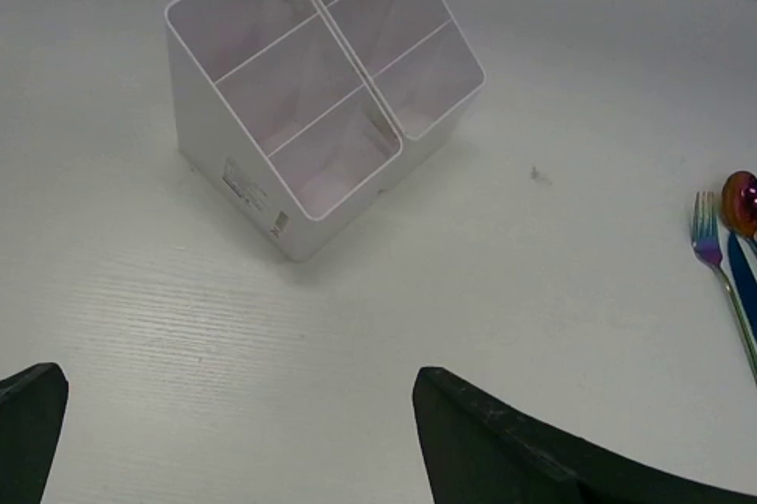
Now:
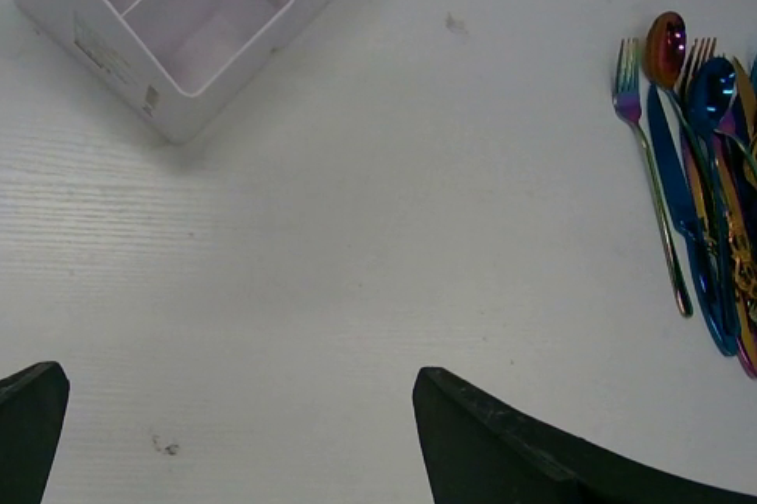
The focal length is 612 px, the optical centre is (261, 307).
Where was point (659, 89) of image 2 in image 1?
[739, 237]
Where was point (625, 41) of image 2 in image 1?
[700, 193]
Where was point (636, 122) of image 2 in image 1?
[717, 265]
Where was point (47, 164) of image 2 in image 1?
[189, 270]
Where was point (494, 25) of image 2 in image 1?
[575, 178]
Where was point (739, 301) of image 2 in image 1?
out of view
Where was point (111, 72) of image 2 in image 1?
[249, 201]
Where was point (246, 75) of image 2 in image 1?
[358, 209]
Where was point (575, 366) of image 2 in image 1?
hidden
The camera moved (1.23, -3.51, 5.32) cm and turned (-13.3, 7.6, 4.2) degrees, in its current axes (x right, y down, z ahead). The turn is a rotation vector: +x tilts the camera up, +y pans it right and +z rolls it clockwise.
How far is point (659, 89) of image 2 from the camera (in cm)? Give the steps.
In image 1: (739, 237)
Lens distortion: too large to triangulate
Depth by eye: about 46.3 cm
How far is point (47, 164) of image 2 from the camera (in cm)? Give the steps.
In image 1: (189, 270)
Lens distortion: small
Corrected for the turn = (189, 270) rotated by (13.3, -7.6, -4.2) degrees = (92, 129)
Disparity in x = 92 - 47 = 45 px
Pixels from centre = 92 - 261 = -169 px
Depth = (focal length * move right - pixels from centre * move ahead) / disparity = (612 * 1.23 - (-169) * 5.32) / 45 = (752.76 - (-899.08)) / 45 = 1651.84 / 45 = 36.7 cm
